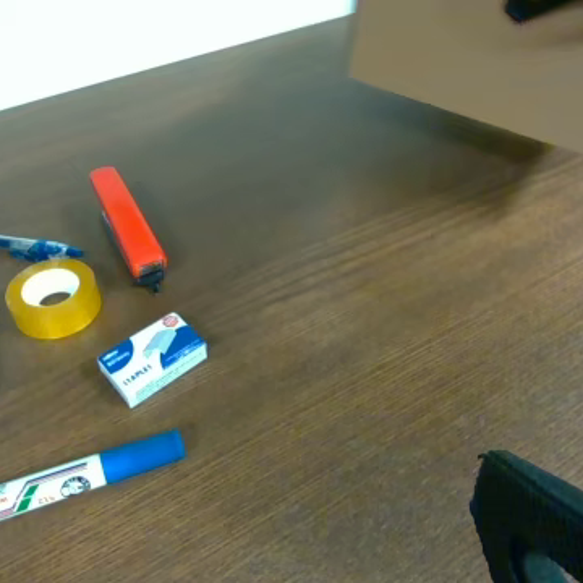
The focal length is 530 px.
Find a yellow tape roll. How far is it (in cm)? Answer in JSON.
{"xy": [59, 276], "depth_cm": 33.1}
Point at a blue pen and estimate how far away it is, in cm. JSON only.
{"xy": [34, 250], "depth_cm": 36.7}
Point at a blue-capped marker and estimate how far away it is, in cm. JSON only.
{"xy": [5, 501], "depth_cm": 22.9}
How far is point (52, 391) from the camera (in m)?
0.288
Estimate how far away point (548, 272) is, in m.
0.330
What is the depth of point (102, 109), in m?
0.547
